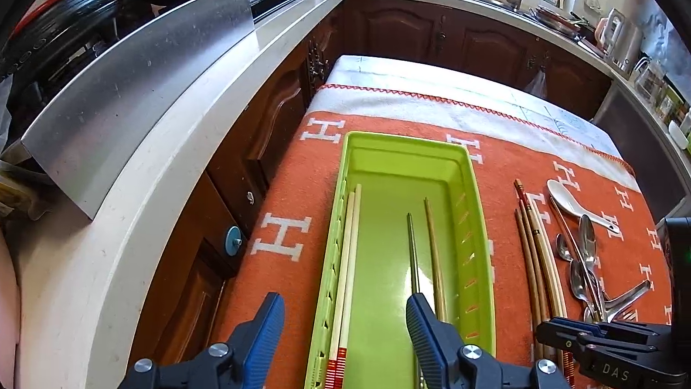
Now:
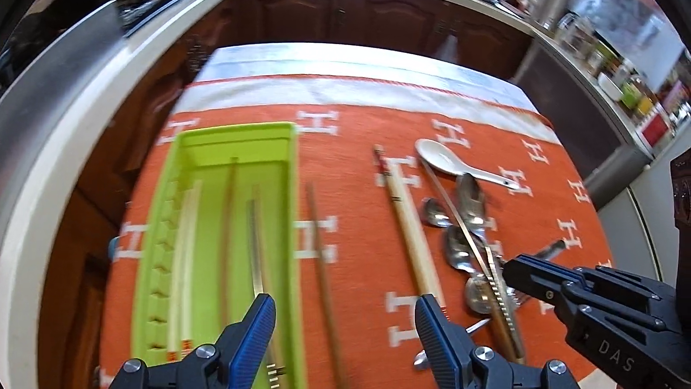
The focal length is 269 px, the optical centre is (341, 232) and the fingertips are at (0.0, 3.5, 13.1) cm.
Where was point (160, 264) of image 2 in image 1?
[334, 265]
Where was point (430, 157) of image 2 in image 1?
[558, 197]
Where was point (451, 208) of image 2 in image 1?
[575, 245]
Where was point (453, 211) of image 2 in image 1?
[576, 248]
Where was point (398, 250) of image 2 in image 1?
[538, 277]
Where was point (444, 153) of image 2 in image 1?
[565, 194]
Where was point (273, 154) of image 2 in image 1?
[437, 173]
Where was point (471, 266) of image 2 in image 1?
[586, 298]
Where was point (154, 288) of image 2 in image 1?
[329, 290]
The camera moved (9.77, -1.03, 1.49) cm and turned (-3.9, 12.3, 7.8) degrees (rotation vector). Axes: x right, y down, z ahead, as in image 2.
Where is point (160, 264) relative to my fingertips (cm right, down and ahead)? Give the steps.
Same point in image 1: (334, 265)
Lens distortion: too large to triangulate
Depth ~ 17.6 cm
Right of the camera ~ -14.3 cm
Down from the camera ~ 2.5 cm
Offset = (right, down, depth) - fingertips = (-14.3, 2.5, 17.6) - (0.0, 3.5, 13.1) = (-14.3, -1.0, 4.5) cm
Between the fingers? no
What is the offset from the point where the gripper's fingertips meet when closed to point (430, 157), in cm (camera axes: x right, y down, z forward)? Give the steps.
Same point in image 1: (558, 197)
Lens distortion: too large to triangulate
Depth ~ 28.0 cm
Right of the camera ~ 10.0 cm
Down from the camera ~ -8.3 cm
Offset = (right, down, depth) - fingertips = (10.0, -8.3, 28.0) - (0.0, 3.5, 13.1) = (10.0, -11.8, 14.9) cm
Between the fingers? no
